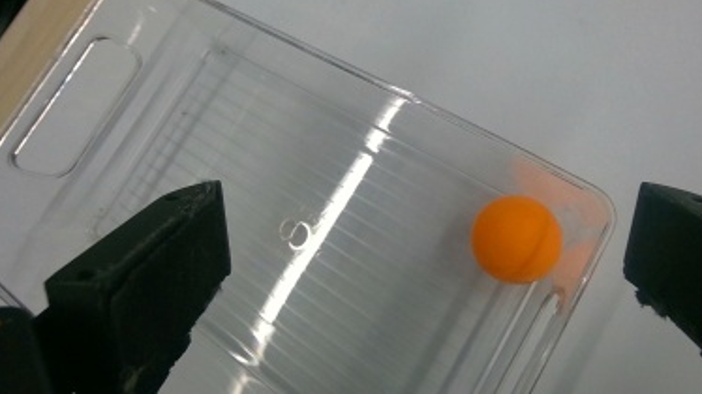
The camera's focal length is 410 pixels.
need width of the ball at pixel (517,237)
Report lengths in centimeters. Somewhere near 4.0 centimeters.
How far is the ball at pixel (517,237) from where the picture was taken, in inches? Roughly 6.9 inches from the viewpoint.
